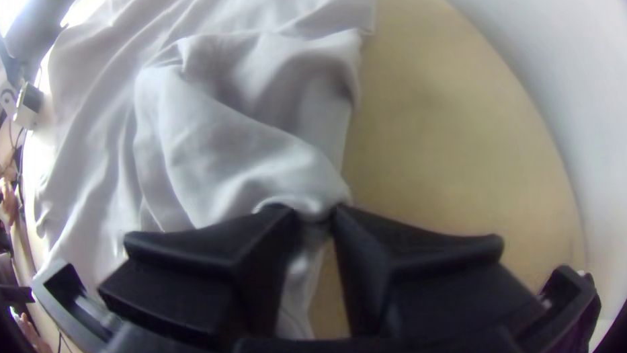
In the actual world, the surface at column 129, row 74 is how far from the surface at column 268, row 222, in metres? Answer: 0.210
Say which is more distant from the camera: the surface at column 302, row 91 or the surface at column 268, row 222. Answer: surface at column 302, row 91
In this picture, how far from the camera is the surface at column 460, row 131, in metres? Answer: 0.154
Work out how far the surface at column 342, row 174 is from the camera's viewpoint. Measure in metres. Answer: 0.151
